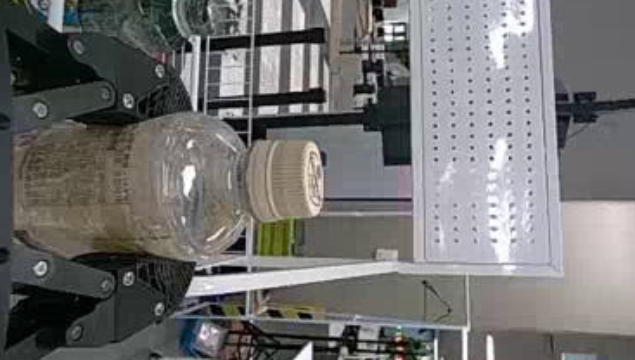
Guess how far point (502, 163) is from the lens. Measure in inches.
It's 19.9 inches away.
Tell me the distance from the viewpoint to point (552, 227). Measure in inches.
Roughly 19.1 inches.
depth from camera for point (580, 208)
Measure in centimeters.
It's about 195.6 centimeters away.
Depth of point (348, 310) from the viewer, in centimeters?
Depth: 214.0 centimeters.
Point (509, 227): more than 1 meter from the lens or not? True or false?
false
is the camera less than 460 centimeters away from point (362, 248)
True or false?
true
